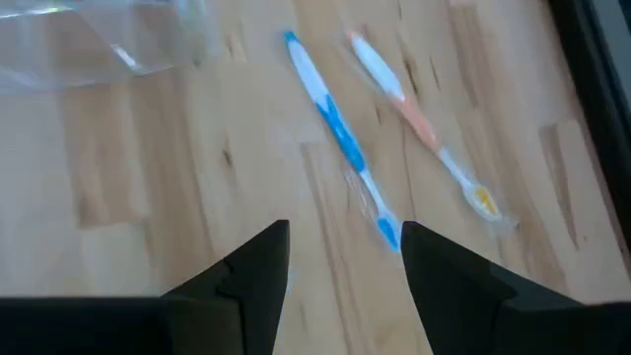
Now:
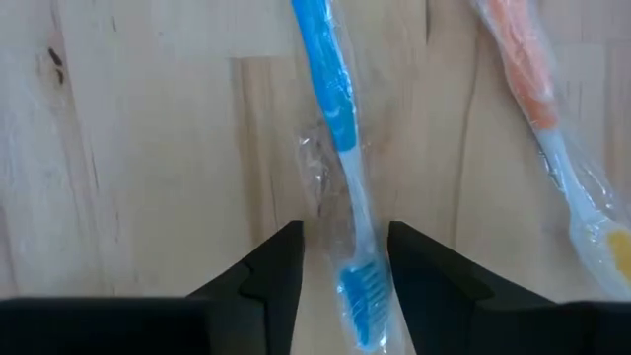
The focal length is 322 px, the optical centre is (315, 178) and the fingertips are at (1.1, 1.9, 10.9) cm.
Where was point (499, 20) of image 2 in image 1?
[406, 111]
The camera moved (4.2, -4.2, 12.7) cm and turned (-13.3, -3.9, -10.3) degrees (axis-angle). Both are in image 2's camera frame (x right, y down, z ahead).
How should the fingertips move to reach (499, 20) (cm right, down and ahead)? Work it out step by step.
Same point in image 1: (406, 111)
Lens distortion: small
With the camera's turn undone = (406, 111) rotated by (13.3, 3.9, 10.3) degrees = (457, 47)
Shift in x = 457 − 499 = -42 px
Pixels from centre = 457 − 315 = 142 px
Depth = (focal length × move right − pixels from centre × move ahead) ÷ shift = (322 × 4.2 − 142 × 12.7) ÷ (-42) = (1352.4 − 1803.4) ÷ (-42) = -451 ÷ (-42) = 10.7 cm
Right of the camera = (x − centre x) × depth ÷ focal length = (499 − 315) × 10.7 ÷ 322 = 6.1 cm
Down from the camera = (y − centre y) × depth ÷ focal length = (20 − 178) × 10.7 ÷ 322 = -5.3 cm
Offset = (right, down, depth) − fingertips = (6.1, -5.3, 10.7) − (1.1, 1.9, 10.9) = (5.0, -7.2, -0.2) cm
Between the fingers? no
